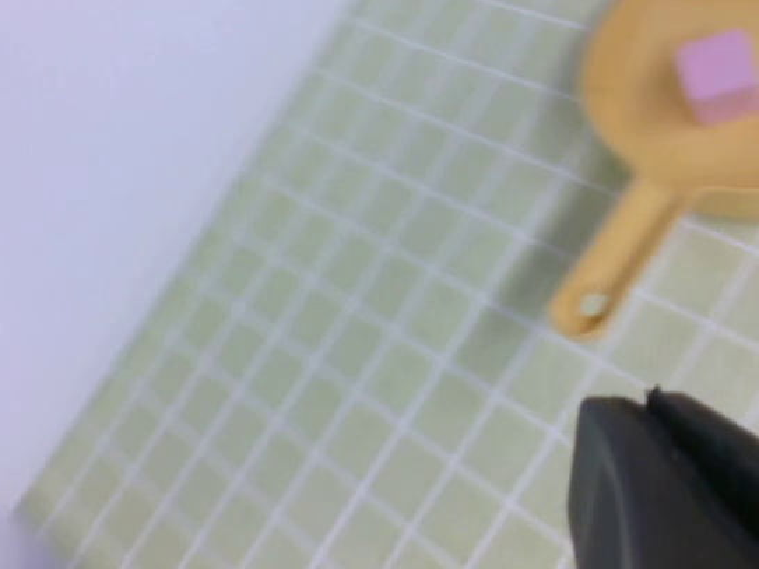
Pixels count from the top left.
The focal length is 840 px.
Could a parallel gripper set to 1.5 cm close around the handle?
No

Give an estimate of the overall length of the handle. Reply in plain English.
The maximum extent of the handle is roughly 10.3 cm.

What is the depth value of the cube? Reply in plain English.
The cube lies at roughly 47.2 cm from the camera.

Quick one: depth of the handle? Reply in plain English.
The camera's distance to the handle comes out to 48.9 cm.

